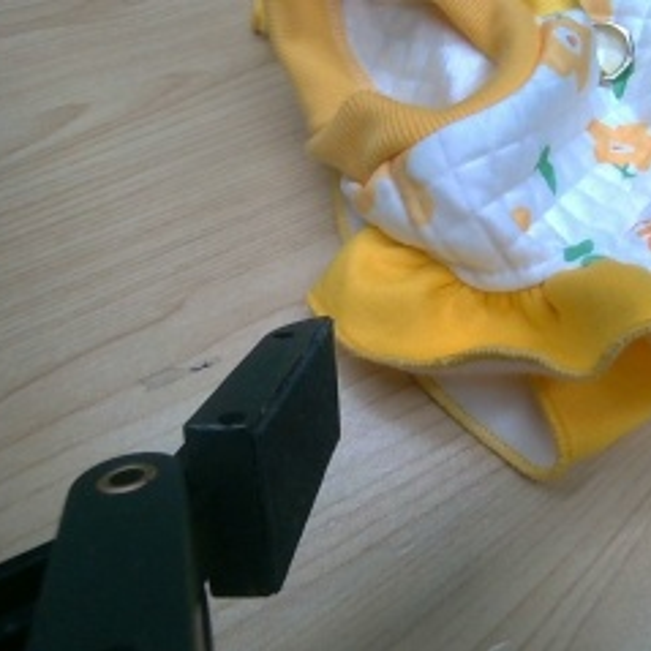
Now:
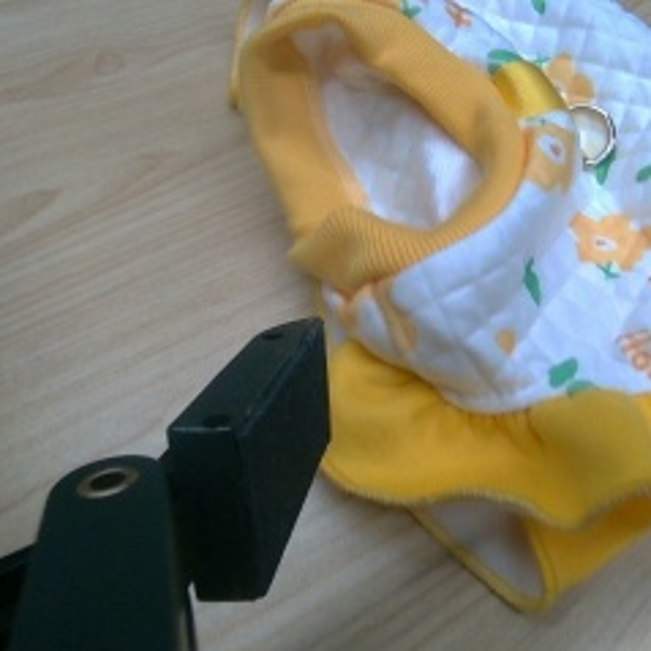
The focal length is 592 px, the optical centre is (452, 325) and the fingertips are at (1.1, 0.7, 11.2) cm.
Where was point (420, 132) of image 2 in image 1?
[438, 38]
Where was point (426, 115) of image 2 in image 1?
[443, 20]
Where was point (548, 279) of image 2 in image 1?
[564, 173]
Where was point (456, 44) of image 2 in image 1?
out of view
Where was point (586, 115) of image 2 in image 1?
[606, 34]
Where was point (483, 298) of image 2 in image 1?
[498, 171]
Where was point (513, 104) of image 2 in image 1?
[531, 5]
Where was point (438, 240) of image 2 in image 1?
[454, 114]
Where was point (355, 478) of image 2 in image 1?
[371, 347]
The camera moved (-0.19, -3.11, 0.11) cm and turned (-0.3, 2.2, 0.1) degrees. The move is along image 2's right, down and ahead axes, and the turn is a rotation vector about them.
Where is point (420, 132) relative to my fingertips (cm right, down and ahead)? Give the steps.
Match in image 1: (438, 38)
Lens distortion: small
Without the rotation = (438, 38) rotated by (0.3, -2.2, -0.1) degrees = (415, 34)
Disparity in y = 34 - 132 = -98 px
Pixels from centre = 34 - 325 = -291 px
Depth = (focal length * move down - pixels from centre * move ahead) / disparity = (592 * (-3.11) - (-291) * 0.11) / (-98) = (-1841.12 - (-32.01)) / (-98) = -1809.11 / (-98) = 18.5 cm
Right of the camera = (x - centre x) * depth / focal length = (420 - 452) * 18.5 / 592 = -1.0 cm
Down from the camera = (y - centre y) * depth / focal length = (132 - 325) * 18.5 / 592 = -6.0 cm
Offset = (right, down, depth) - fingertips = (-1.0, -6.0, 18.5) - (1.1, 0.7, 11.2) = (-2.1, -6.7, 7.3) cm
Would the fingertips close on that exact spot? no
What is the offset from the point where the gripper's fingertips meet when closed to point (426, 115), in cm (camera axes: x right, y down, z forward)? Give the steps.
Match in image 1: (443, 20)
Lens distortion: small
Without the rotation = (443, 20) rotated by (0.3, -2.2, -0.1) degrees = (420, 16)
Disparity in y = 16 - 115 = -99 px
Pixels from centre = 16 - 325 = -309 px
Depth = (focal length * move down - pixels from centre * move ahead) / disparity = (592 * (-3.11) - (-309) * 0.11) / (-99) = (-1841.12 - (-33.99)) / (-99) = -1807.13 / (-99) = 18.3 cm
Right of the camera = (x - centre x) * depth / focal length = (426 - 452) * 18.3 / 592 = -0.8 cm
Down from the camera = (y - centre y) * depth / focal length = (115 - 325) * 18.3 / 592 = -6.5 cm
Offset = (right, down, depth) - fingertips = (-0.8, -6.5, 18.3) - (1.1, 0.7, 11.2) = (-1.9, -7.2, 7.1) cm
Would the fingertips close on that exact spot? no
